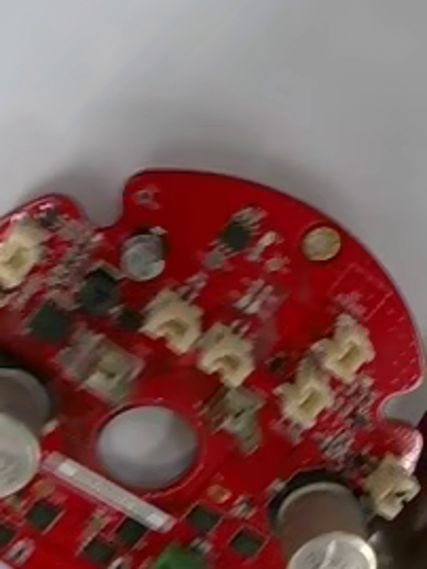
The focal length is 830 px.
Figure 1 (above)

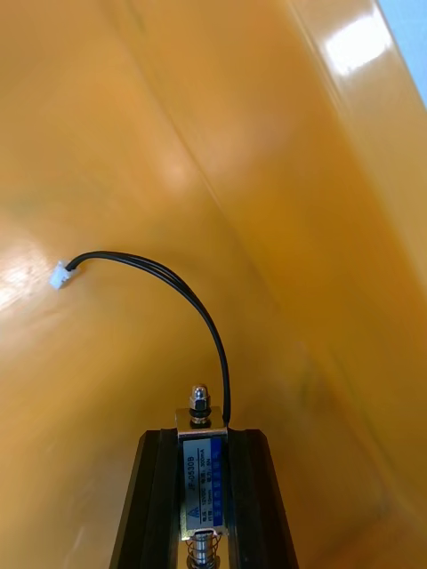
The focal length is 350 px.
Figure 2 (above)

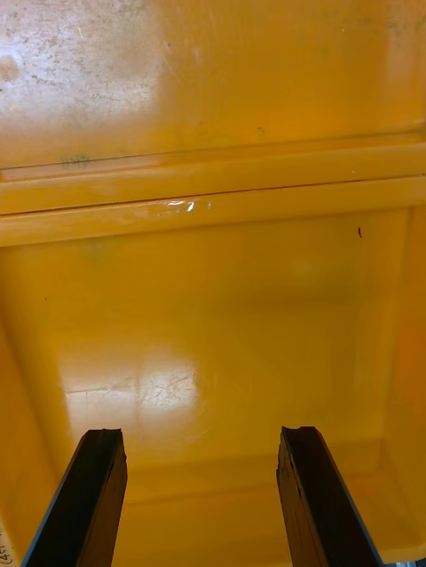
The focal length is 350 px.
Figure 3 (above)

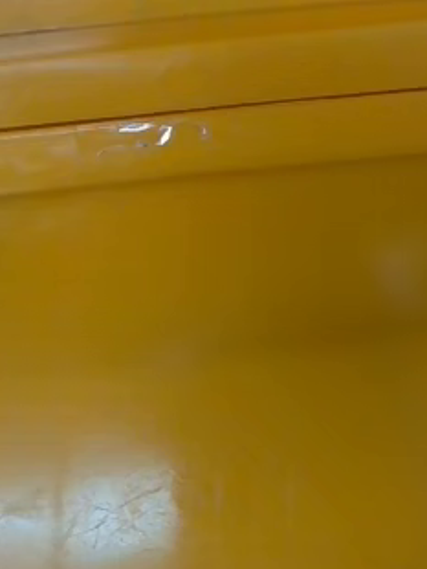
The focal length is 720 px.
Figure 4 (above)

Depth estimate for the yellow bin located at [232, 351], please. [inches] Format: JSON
{"answer_in": 10.4}
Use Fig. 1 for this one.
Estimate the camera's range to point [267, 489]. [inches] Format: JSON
{"answer_in": 6.3}
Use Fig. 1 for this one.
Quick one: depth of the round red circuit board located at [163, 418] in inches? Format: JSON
{"answer_in": 6.2}
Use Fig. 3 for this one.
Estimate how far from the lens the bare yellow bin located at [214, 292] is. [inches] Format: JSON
{"answer_in": 10.1}
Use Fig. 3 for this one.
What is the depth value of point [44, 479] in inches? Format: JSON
{"answer_in": 11.7}
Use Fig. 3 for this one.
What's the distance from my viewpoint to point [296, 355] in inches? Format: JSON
{"answer_in": 11.0}
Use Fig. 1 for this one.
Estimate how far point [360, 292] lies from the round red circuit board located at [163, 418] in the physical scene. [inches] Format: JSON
{"answer_in": 1.7}
